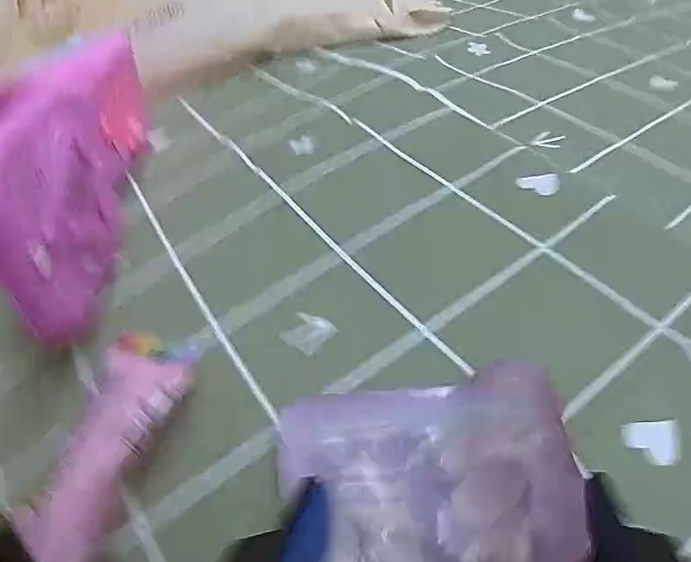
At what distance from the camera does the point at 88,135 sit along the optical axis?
199mm

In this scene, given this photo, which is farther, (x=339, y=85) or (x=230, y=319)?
(x=339, y=85)

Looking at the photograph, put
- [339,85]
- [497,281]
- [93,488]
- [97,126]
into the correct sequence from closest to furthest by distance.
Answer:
[93,488] → [497,281] → [97,126] → [339,85]

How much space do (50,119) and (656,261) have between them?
0.210 m

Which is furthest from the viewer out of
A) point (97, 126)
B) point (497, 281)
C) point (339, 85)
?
point (339, 85)

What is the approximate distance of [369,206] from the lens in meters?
0.203

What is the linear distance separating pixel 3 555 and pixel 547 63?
317 millimetres

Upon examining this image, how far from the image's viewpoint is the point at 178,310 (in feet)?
0.611

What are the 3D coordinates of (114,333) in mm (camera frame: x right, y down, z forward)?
(-85, 16, 186)

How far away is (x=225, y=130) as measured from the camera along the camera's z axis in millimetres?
275

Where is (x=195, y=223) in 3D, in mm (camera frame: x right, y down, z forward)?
(-62, -25, 221)

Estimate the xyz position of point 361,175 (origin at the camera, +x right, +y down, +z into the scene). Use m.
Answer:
(0.006, -0.042, 0.219)

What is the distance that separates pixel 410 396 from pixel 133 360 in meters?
0.092

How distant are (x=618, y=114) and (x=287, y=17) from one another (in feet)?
0.685

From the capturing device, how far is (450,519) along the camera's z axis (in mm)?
107

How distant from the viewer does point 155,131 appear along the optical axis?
30.1cm

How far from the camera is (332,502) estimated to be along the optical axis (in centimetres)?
11.4

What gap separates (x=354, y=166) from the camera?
224 millimetres

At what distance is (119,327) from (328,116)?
0.141 metres

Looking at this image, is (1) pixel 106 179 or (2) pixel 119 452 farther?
(1) pixel 106 179

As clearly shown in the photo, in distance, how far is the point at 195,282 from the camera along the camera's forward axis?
0.195 metres

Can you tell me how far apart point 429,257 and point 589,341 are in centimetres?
5.9
